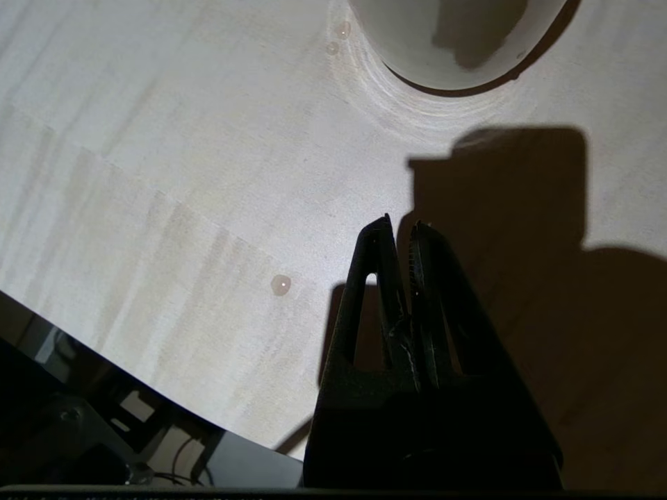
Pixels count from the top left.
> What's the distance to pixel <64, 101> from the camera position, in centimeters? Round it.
Maybe 20 cm.
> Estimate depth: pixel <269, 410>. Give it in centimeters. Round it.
The camera is 19 cm from pixel <269, 410>.
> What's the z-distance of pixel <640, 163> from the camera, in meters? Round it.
The depth is 0.15 m.
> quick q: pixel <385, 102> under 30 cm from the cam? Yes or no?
yes
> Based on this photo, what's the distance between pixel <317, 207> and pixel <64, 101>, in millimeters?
Close to 120 mm.
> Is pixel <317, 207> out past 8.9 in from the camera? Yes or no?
no
